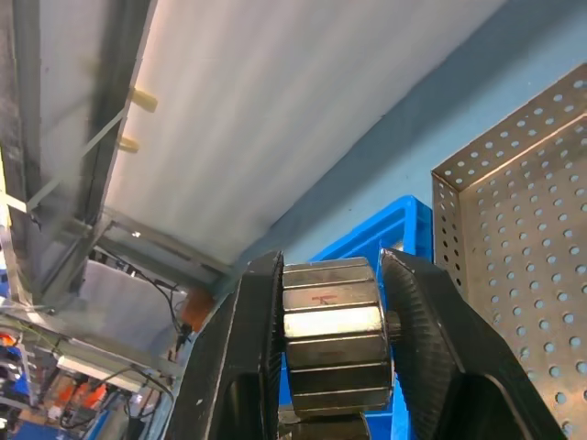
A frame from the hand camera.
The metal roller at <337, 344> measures 2 centimeters across.
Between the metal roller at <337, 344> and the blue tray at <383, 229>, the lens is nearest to the metal roller.
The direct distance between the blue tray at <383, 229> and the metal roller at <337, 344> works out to 31 centimeters.
